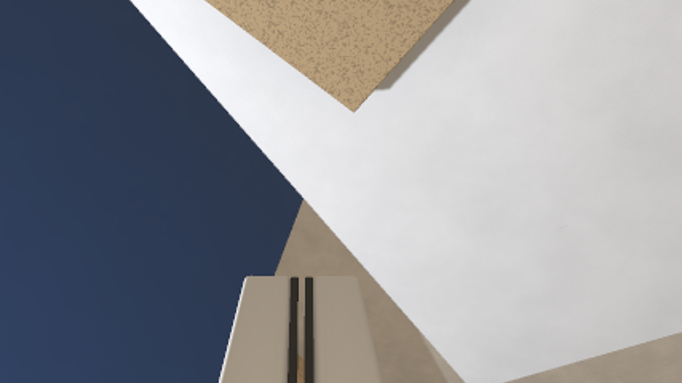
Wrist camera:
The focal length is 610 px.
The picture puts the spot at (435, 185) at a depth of 15.1 inches.
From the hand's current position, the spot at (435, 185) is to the right.
